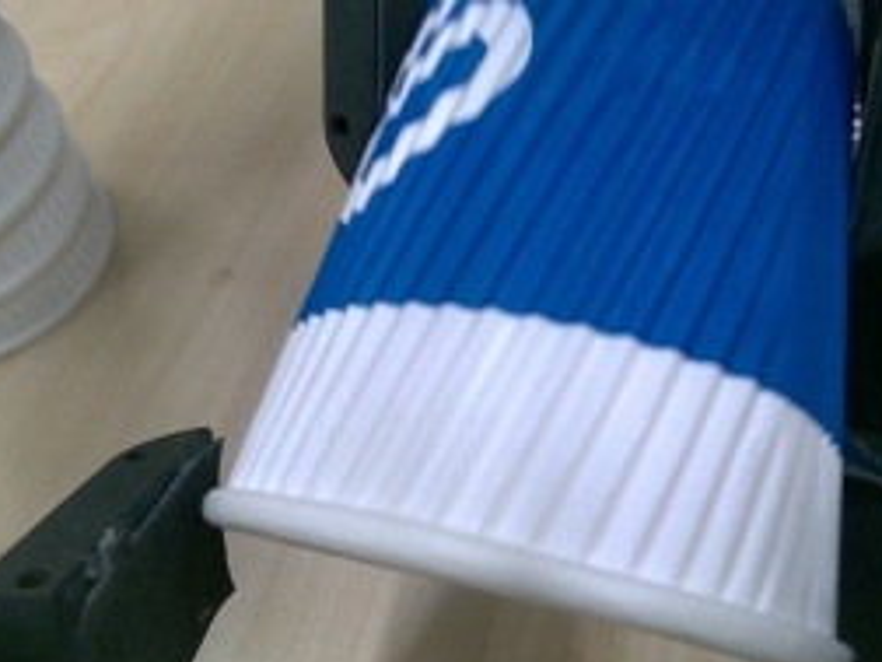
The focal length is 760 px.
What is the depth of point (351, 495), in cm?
7.0
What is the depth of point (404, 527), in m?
0.07
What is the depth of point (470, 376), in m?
0.07
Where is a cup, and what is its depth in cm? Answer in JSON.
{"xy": [547, 429], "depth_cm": 6.7}
